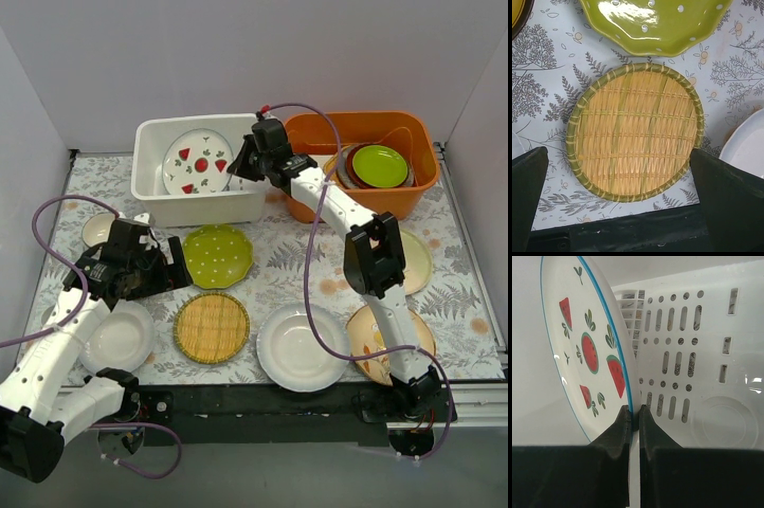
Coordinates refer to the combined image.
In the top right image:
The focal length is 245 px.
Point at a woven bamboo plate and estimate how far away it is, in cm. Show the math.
Position in the image: (636, 132)
Edges: (601, 196), (667, 67)
Size in the image = sqrt((667 - 601)^2 + (196 - 67)^2) = 145 px
True size: about 17.4 cm
Distance from the camera = focal length * true size / size in the image = 245 * 17.4 / 145 = 29.4 cm
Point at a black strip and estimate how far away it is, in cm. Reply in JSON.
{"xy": [632, 239], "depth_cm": 37.3}
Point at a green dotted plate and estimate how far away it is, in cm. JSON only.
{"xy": [654, 9], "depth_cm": 26.8}
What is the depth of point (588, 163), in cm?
29.0
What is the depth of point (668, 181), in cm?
33.3
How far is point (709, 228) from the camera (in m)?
0.119
